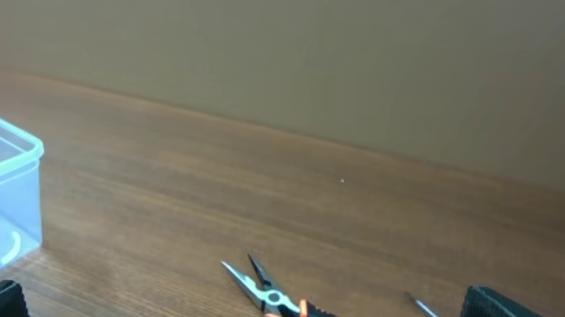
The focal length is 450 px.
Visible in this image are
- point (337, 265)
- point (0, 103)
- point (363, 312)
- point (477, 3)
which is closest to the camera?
point (363, 312)

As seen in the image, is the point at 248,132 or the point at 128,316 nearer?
the point at 128,316

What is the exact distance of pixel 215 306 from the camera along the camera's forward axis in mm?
344

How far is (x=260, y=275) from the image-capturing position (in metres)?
0.38

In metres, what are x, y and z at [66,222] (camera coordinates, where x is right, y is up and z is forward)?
(-0.204, -0.061, 0.407)

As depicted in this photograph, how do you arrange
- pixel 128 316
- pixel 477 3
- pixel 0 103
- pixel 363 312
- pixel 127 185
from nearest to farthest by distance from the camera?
pixel 128 316
pixel 363 312
pixel 127 185
pixel 477 3
pixel 0 103

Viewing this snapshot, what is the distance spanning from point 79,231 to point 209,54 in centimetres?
33.0

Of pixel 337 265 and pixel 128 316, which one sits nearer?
pixel 128 316

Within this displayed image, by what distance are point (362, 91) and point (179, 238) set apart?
320 mm

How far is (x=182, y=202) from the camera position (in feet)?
1.51

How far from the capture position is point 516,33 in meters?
0.52

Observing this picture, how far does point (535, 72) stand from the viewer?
535 mm

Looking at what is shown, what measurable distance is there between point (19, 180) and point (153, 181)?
0.18 m

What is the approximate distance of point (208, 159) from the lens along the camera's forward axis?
551 mm

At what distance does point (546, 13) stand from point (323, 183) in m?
0.31

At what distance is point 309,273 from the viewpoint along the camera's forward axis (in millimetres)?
393

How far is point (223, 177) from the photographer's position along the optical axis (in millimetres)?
515

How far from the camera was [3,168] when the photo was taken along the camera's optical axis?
0.30 metres

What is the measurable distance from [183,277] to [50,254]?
0.387ft

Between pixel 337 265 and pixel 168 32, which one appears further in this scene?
pixel 168 32

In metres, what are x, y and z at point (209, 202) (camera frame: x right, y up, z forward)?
(-0.078, -0.046, 0.468)

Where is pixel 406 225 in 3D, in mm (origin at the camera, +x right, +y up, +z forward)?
(127, -69, 477)

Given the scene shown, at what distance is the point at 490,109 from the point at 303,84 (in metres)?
0.23
